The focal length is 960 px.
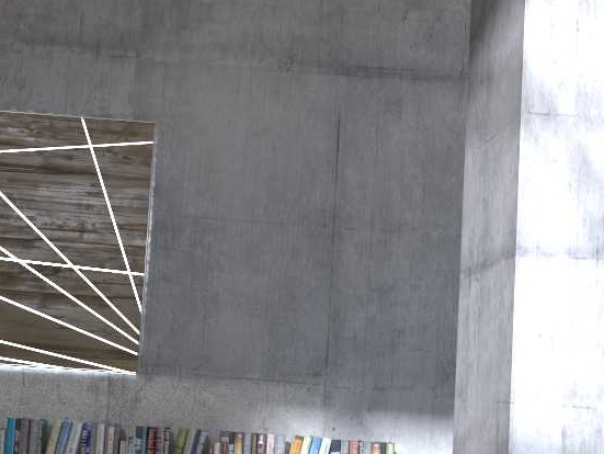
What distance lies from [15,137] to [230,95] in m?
1.32

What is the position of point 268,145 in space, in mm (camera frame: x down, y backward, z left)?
(-491, -5925, 212)

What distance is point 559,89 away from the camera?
2.52 m

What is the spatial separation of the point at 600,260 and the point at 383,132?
3.64 metres

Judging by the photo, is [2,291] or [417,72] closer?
[2,291]

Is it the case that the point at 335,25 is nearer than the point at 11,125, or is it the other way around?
the point at 11,125

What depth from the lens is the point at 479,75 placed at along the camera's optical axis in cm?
291

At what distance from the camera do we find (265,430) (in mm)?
5622

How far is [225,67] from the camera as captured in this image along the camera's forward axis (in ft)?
19.6

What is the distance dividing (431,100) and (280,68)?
3.12 ft

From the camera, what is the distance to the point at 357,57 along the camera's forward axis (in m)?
6.09

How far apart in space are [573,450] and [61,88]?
14.1ft

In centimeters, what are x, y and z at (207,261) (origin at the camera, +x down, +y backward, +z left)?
(21, -575, 57)

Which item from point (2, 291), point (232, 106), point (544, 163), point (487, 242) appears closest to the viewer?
point (544, 163)

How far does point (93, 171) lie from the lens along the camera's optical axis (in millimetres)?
5739

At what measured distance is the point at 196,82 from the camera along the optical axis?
19.5ft

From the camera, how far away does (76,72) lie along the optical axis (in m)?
5.85

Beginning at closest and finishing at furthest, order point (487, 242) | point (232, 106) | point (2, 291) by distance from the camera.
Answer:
point (487, 242), point (2, 291), point (232, 106)

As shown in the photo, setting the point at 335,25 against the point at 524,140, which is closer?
the point at 524,140

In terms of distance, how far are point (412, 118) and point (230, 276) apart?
1.49 m

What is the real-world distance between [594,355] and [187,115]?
3888 mm

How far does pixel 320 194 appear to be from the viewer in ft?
19.4

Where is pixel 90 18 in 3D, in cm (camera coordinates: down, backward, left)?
(-127, -593, 130)
